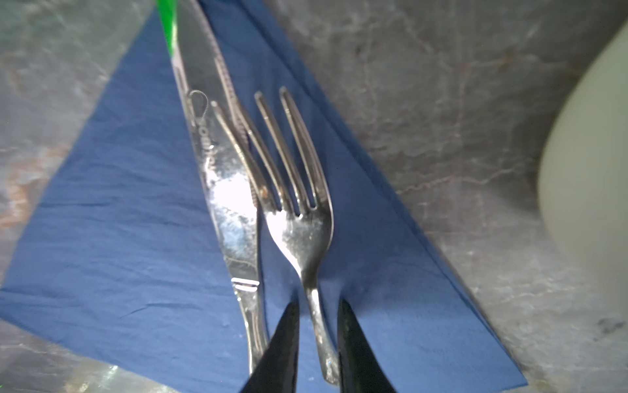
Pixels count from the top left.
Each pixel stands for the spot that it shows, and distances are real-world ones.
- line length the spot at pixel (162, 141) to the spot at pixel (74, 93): 0.027 m
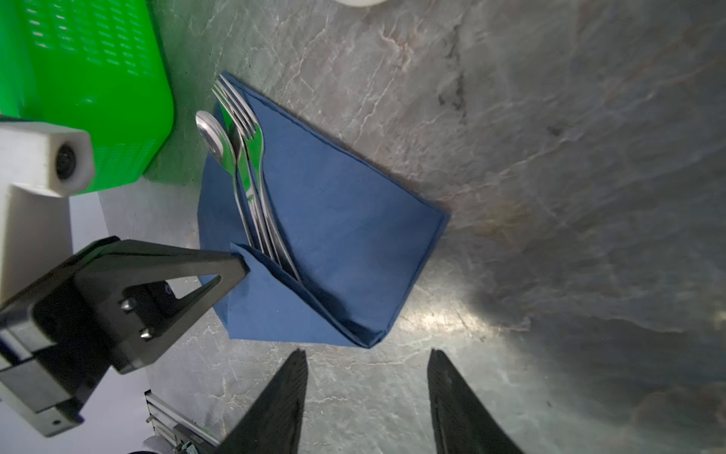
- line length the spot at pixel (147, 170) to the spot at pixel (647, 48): 0.457 m
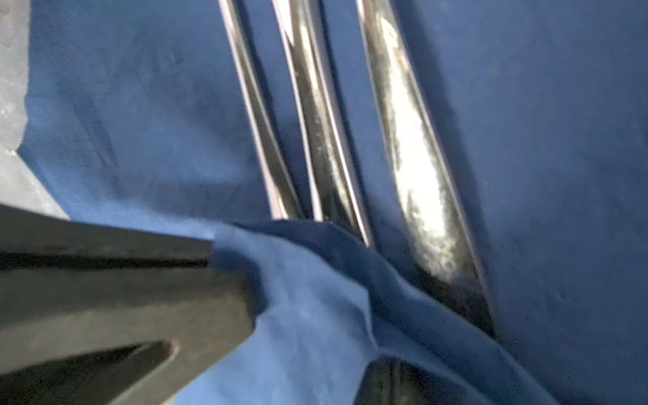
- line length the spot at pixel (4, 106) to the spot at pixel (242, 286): 0.155 m
